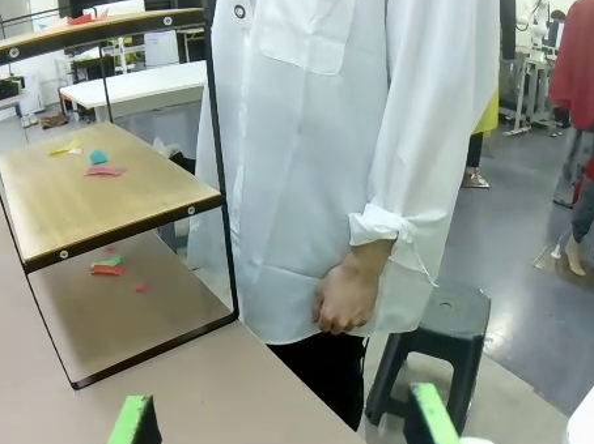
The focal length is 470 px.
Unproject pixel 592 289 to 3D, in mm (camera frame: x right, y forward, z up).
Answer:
(1422, 1942, -287)

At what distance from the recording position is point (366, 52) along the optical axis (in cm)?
54.7

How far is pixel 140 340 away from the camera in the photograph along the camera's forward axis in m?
0.52

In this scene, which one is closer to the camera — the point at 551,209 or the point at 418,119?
the point at 418,119

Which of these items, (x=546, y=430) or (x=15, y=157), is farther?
(x=546, y=430)

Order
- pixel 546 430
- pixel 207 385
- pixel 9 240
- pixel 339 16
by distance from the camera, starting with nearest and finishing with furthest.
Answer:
1. pixel 207 385
2. pixel 339 16
3. pixel 9 240
4. pixel 546 430

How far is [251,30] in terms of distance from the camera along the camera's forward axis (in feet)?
1.91

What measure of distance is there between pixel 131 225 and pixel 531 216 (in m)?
2.69

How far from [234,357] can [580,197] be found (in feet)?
6.83

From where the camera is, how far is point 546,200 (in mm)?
2815

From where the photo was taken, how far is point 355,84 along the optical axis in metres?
0.57

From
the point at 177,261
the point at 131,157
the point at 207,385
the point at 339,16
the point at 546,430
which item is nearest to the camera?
the point at 207,385

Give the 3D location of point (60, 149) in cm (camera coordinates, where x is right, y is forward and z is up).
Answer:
(-34.6, 63.2, 11.4)

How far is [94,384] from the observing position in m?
0.45

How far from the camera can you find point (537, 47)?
3.95 m

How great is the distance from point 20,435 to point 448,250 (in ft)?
7.11

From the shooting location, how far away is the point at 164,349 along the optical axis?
0.50m

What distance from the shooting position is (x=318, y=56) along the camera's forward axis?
55.6 centimetres

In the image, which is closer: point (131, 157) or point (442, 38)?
point (442, 38)

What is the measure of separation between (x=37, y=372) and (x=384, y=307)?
44.2cm

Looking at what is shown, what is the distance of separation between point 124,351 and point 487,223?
2.40 m

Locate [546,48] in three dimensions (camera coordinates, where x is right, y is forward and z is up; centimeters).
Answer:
(241.4, 392.3, 171.1)

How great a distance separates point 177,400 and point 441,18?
498 mm
